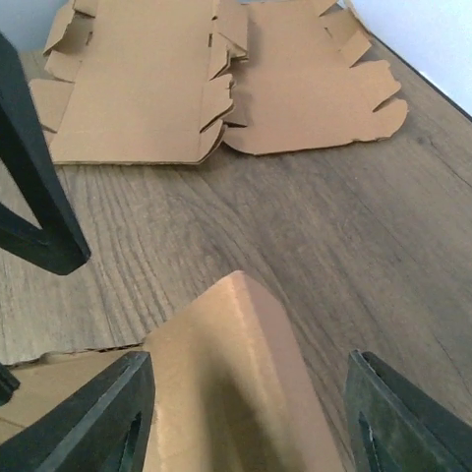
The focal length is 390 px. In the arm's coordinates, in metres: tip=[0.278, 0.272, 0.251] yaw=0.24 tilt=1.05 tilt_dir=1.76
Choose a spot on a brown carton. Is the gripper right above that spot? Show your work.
Brown carton: pixel (239, 408)
Where the gripper would land: (246, 383)
Gap right in the image ≈ -0.001 m
Gap up in the image ≈ -0.005 m
Image right, in the arm's axes = (cos(yaw), sin(yaw)) = (cos(0.24), sin(0.24)) = (0.971, 0.238)
Image up, in the arm's axes = (-sin(yaw), cos(yaw)) = (-0.238, 0.971)
Move = gap right × image right + gap up × image up = -0.001 × (0.971, 0.238) + (-0.005) × (-0.238, 0.971) = (0.000, -0.005) m
New position = tip + move = (0.278, 0.272) + (0.000, -0.005) = (0.278, 0.267) m
Length of the move = √(0.000² + (-0.005)²) = 0.005 m
Lined up (within 0.02 m)? 0.005 < 0.02, so yes
